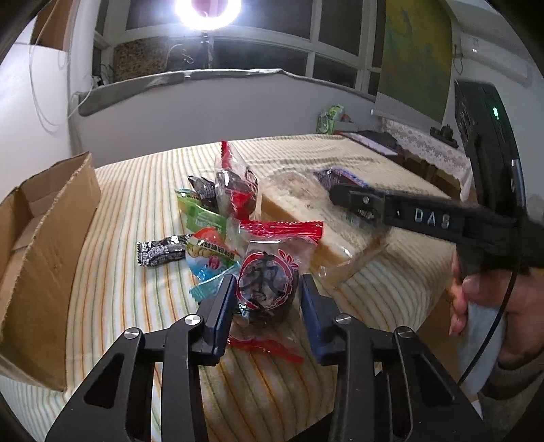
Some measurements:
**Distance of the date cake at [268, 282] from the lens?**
roughly 10.9 cm

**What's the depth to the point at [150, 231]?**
roughly 17.2 cm

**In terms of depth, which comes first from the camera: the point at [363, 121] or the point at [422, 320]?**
the point at [422, 320]

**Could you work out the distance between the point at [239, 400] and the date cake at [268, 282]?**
roughly 6.8 cm

